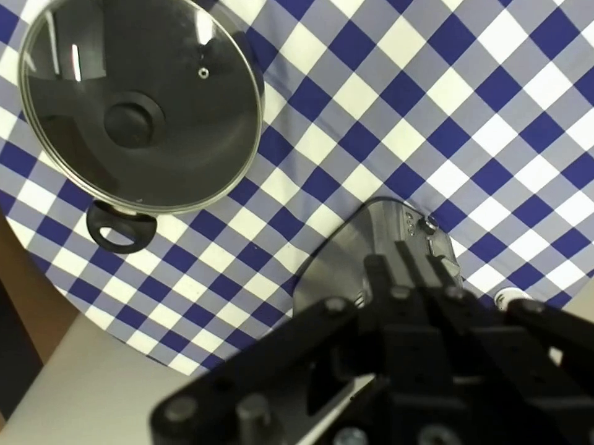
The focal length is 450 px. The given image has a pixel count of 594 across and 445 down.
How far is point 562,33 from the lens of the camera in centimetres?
50.8

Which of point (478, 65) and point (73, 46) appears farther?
point (478, 65)

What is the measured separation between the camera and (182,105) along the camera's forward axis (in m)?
0.475

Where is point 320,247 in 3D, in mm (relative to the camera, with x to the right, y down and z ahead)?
(36, 38, 681)

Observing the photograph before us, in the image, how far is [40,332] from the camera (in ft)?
3.706

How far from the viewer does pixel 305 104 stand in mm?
571

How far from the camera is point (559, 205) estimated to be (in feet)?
2.017

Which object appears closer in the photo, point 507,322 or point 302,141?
point 507,322

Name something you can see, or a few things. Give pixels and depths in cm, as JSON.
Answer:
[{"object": "toaster", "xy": [339, 260], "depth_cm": 63.9}]

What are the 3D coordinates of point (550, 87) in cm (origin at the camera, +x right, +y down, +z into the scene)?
(30.7, -16.3, 53.8)

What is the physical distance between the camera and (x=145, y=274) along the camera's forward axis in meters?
0.730

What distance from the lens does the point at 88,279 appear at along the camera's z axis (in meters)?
0.747

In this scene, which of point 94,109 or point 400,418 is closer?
point 400,418

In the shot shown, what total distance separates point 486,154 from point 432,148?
72mm

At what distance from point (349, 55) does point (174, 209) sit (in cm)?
28.0

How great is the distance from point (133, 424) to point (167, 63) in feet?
2.597

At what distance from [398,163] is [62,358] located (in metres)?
0.980

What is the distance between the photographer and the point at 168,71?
1.502ft
